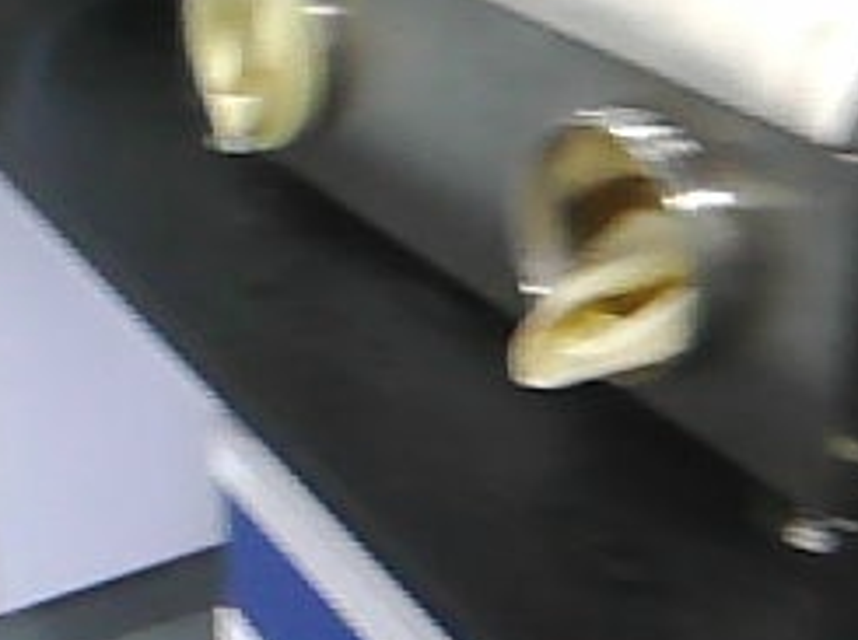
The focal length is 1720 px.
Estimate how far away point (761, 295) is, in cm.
85.5
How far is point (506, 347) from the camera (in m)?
0.969
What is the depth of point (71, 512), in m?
1.965
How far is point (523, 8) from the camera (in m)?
0.939
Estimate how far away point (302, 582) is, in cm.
104.6
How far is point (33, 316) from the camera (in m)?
1.839
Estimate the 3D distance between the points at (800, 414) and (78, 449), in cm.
120.9
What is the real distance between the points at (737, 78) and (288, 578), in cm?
42.8
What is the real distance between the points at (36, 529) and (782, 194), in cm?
129.2
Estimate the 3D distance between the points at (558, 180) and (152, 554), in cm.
100.9
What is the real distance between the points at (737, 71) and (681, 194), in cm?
9.2
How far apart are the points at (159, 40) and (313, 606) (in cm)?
48.4
